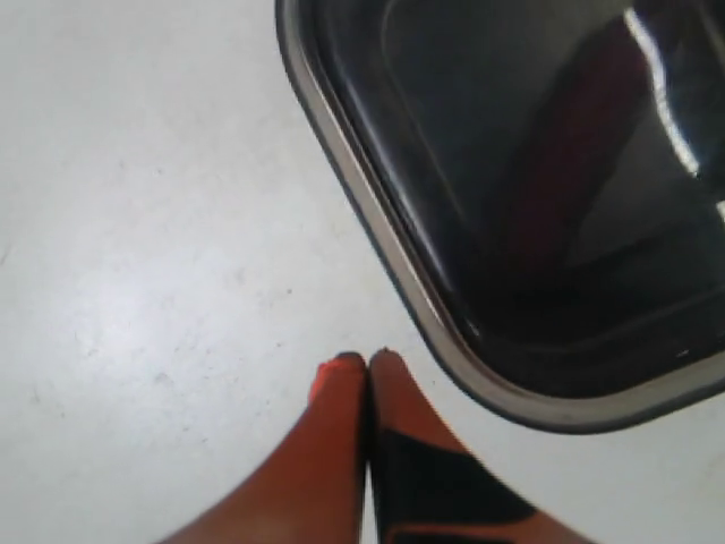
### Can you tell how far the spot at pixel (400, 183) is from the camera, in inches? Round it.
8

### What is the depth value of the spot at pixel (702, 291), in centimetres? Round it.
20

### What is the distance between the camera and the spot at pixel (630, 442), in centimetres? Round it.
22

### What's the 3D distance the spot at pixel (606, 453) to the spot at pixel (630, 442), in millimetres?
10

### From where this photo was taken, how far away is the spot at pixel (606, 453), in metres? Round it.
0.22

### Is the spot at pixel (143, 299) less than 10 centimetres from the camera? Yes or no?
No.

